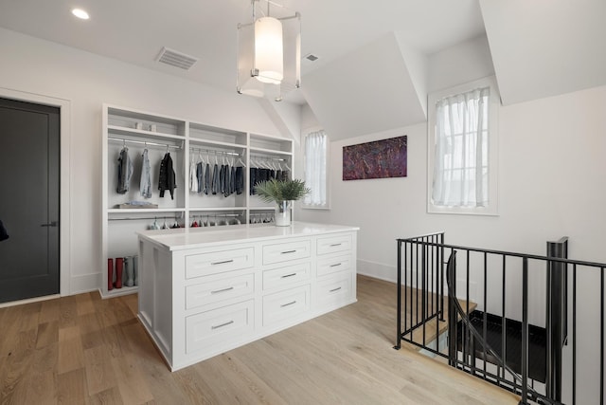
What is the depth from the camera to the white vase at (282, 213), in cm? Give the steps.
Edges: (283, 200), (282, 226)
Actual span across the view ≈ 27.9 cm
Span in the image = √((283 - 282)² + (226 - 200)²) = 26 px
Focal length ≈ 280 px
Distance from the camera = focal length · actual span / span in the image = 280 · 27.9 / 26 = 300.5 cm
